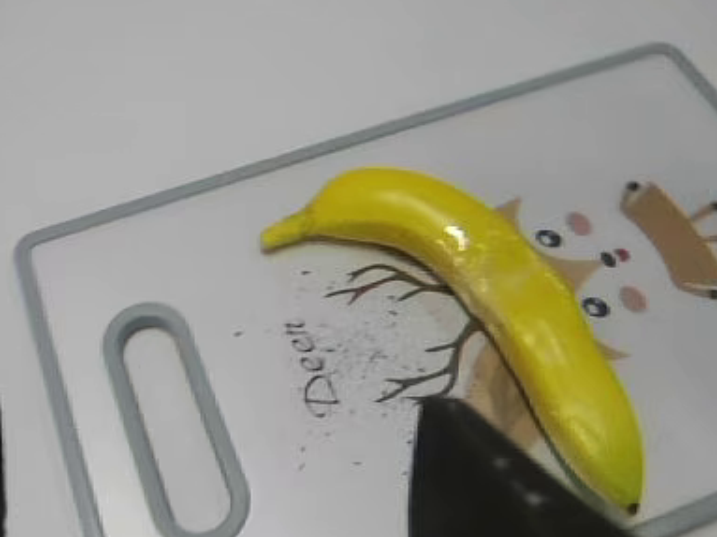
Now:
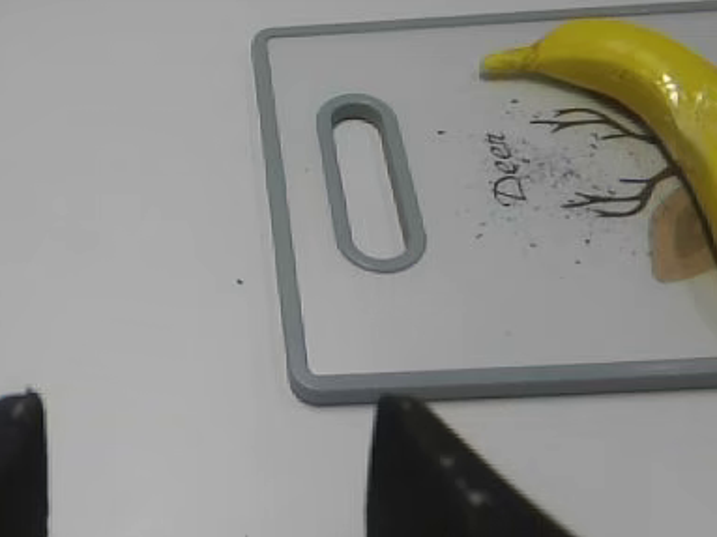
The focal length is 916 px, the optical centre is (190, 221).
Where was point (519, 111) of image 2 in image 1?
[311, 284]
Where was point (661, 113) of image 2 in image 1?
[451, 271]
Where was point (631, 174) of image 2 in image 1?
[436, 340]
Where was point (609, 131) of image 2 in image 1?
[404, 289]
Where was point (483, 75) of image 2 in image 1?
[265, 250]
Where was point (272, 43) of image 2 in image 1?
[36, 254]
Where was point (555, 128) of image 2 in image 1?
[351, 298]
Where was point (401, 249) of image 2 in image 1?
[226, 509]
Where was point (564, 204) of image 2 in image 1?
[378, 399]
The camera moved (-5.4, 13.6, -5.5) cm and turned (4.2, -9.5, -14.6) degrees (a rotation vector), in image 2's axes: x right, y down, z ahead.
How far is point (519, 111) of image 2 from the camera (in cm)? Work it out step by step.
Match in image 1: (311, 284)
Lens distortion: small
With the camera's turn undone = (311, 284) rotated by (-4.2, 9.5, 14.6) degrees = (441, 404)
Shift in y = 404 - 111 = 293 px
Pixels from centre = 404 - 221 = 183 px
Depth = (focal length * move down - pixels from centre * move ahead) / shift = (916 * 13.6 - 183 * (-5.5)) / 293 = (12457.6 - (-1006.5)) / 293 = 13464.1 / 293 = 46.0 cm
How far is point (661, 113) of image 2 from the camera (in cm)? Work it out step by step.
Match in image 1: (451, 271)
Lens distortion: small
With the camera's turn undone = (451, 271) rotated by (-4.2, 9.5, 14.6) degrees = (595, 433)
Shift in y = 433 - 113 = 320 px
Pixels from centre = 433 - 221 = 212 px
Depth = (focal length * move down - pixels from centre * move ahead) / shift = (916 * 13.6 - 212 * (-5.5)) / 320 = (12457.6 - (-1166)) / 320 = 13623.6 / 320 = 42.6 cm
